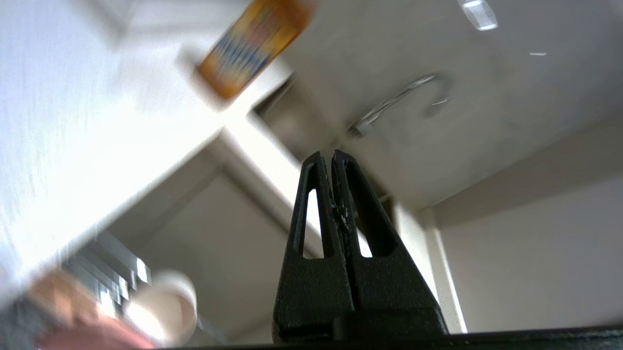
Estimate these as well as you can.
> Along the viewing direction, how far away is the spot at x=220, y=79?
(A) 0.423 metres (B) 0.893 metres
A
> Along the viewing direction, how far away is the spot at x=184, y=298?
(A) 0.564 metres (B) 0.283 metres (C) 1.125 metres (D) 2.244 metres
A
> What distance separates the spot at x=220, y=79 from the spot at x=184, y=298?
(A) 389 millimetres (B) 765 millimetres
A
